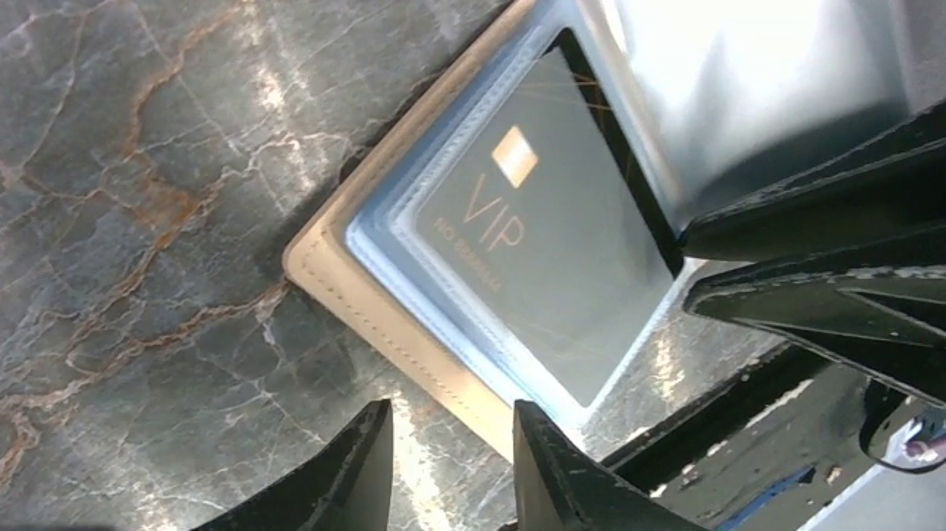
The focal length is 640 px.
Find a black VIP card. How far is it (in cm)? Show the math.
Pixel: (539, 213)
Endpoints: (487, 306), (634, 160)
Size in pixels = sqrt((634 - 487)**2 + (306 - 160)**2) = 207 px
True size ~ 5.1 cm
Depth = focal length * true size / size in pixels = 640 * 5.1 / 207 = 15.8 cm
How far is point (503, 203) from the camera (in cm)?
13.7
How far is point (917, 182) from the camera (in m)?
0.15
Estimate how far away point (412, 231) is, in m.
0.13
